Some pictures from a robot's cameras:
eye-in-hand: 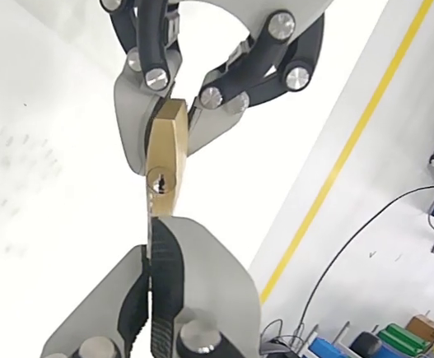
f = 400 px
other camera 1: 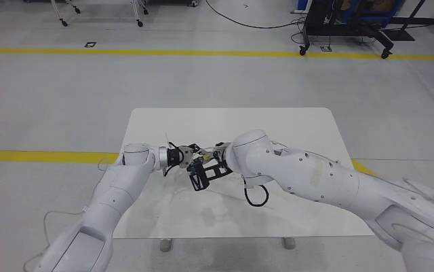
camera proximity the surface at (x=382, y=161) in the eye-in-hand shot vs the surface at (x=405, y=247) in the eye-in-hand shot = surface at (x=382, y=161) in the eye-in-hand shot
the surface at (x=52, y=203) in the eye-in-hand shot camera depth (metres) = 0.303
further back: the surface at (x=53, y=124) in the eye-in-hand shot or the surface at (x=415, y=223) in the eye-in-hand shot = surface at (x=415, y=223) in the eye-in-hand shot
